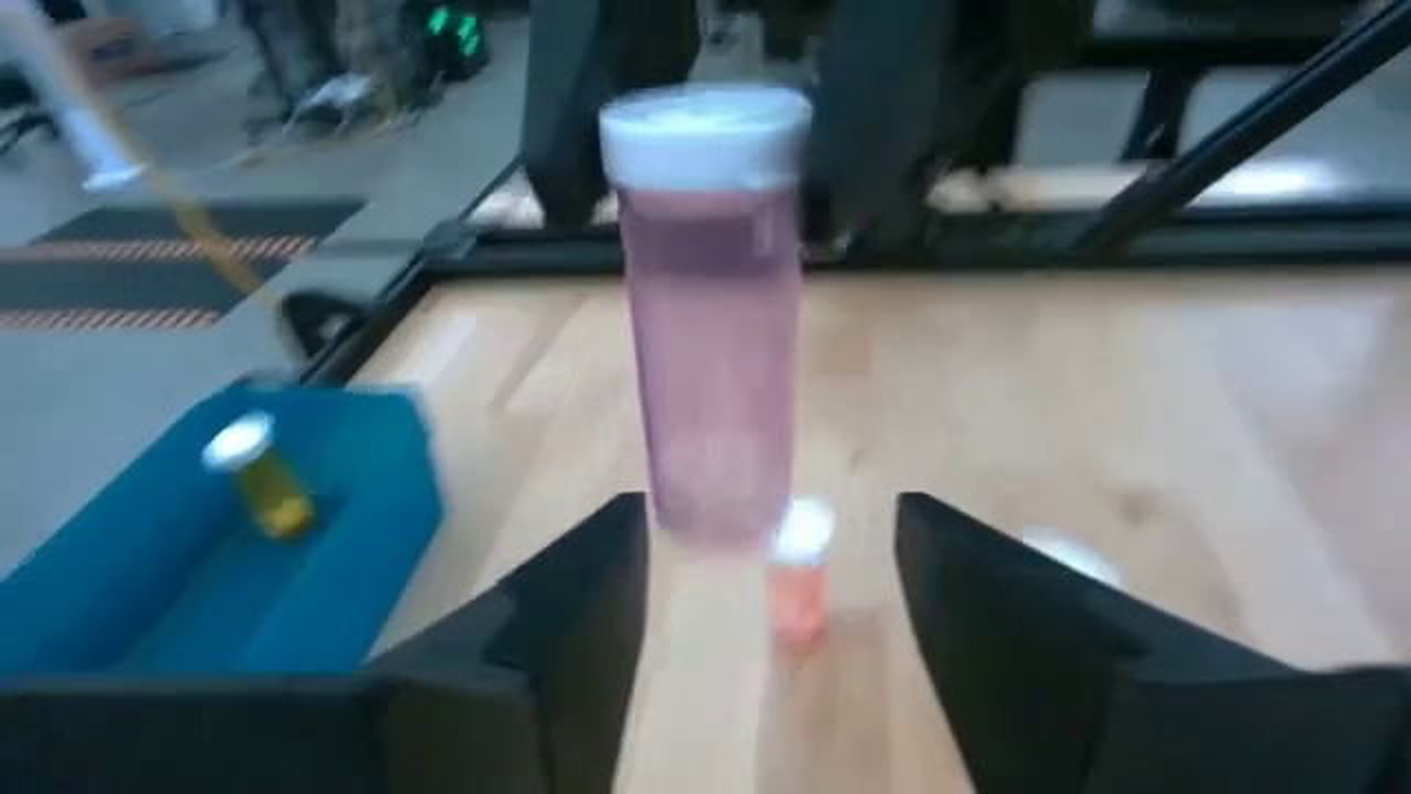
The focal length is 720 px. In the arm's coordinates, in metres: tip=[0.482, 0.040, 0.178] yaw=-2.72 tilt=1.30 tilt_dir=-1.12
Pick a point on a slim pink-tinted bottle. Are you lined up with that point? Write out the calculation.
Slim pink-tinted bottle: pixel (702, 142)
Going straight down, the gripper lands at: (777, 528)
Offset right in the picture ≈ -0.005 m
Offset up in the picture ≈ -0.001 m
Picture right, in the arm's axes = (cos(yaw), sin(yaw)) = (cos(-2.72), sin(-2.72)) = (-0.912, -0.409)
Picture up, in the arm's axes = (-sin(yaw), cos(yaw)) = (0.409, -0.912)
Move = offset right × picture right + offset up × picture up = -0.005 × (-0.912, -0.409) + (-0.001) × (0.409, -0.912) = (0.004, 0.003) m
Goal = tip + move = (0.482, 0.040) + (0.004, 0.003) = (0.486, 0.043) m
Length of the move = √(0.004² + 0.003²) = 0.005 m
Lined up (within 0.02 m)? 0.005 < 0.02, so yes
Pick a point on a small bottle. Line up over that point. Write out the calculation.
Small bottle: pixel (243, 453)
Going straight down, the gripper lands at: (777, 528)
Offset right in the picture ≈ -0.243 m
Offset up in the picture ≈ 0.175 m
Picture right, in the arm's axes = (cos(yaw), sin(yaw)) = (cos(-2.72), sin(-2.72)) = (-0.912, -0.409)
Picture up, in the arm's axes = (-sin(yaw), cos(yaw)) = (0.409, -0.912)
Move = offset right × picture right + offset up × picture up = -0.243 × (-0.912, -0.409) + 0.175 × (0.409, -0.912) = (0.293, -0.060) m
Goal = tip + move = (0.482, 0.040) + (0.293, -0.060) = (0.775, -0.020) m
Length of the move = √(0.293² + (-0.060)²) = 0.299 m
Lined up before the move (within 0.02 m)? 0.299 ≥ 0.02, so no
